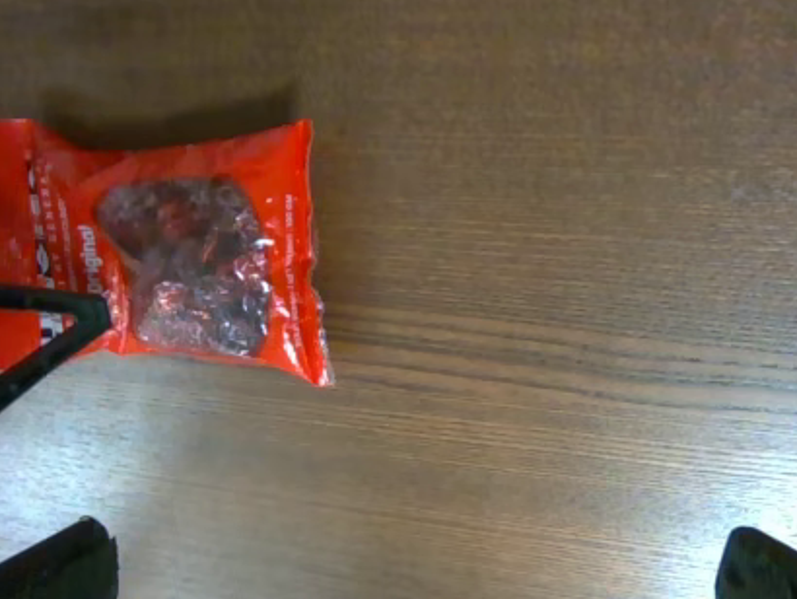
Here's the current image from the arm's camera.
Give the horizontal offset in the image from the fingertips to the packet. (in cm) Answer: Left: 11.0 cm
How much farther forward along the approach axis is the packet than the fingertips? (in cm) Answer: 18.9 cm
